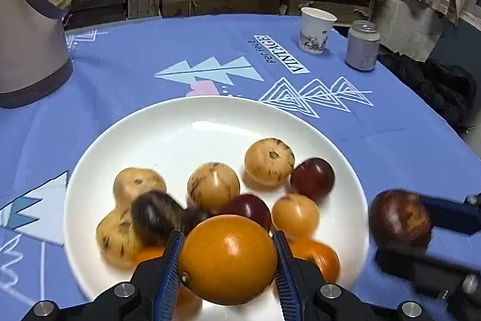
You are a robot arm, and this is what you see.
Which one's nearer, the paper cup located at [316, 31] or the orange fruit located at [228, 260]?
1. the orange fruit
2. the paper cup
1
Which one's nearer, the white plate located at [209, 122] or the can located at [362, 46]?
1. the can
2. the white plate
2
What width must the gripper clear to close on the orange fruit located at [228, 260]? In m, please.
0.036 m
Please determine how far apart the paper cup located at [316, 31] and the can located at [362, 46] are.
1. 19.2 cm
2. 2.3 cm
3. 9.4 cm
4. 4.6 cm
3
